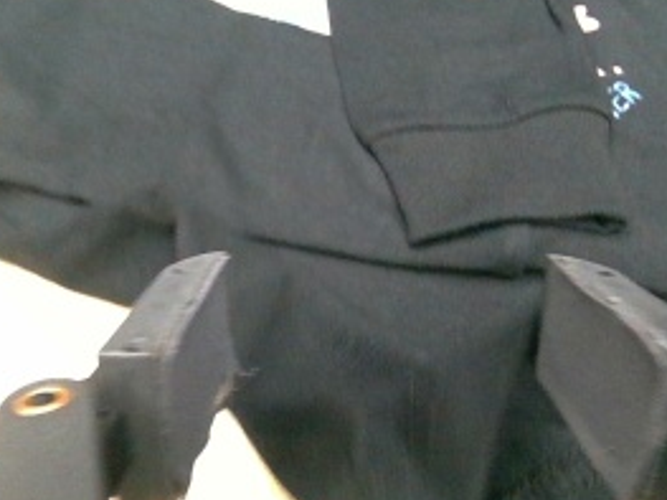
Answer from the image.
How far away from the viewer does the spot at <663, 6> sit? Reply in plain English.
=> Depth: 0.261 m.
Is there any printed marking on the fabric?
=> Yes, near the upper right.
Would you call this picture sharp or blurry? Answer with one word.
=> Blurry
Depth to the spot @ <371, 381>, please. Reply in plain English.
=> It's about 0.155 m away.
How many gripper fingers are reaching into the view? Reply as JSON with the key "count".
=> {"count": 2}
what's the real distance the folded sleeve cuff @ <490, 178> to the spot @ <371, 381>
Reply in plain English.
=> My estimate is 0.084 m.
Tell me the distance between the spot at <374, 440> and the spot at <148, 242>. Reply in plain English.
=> It's about 0.096 m.
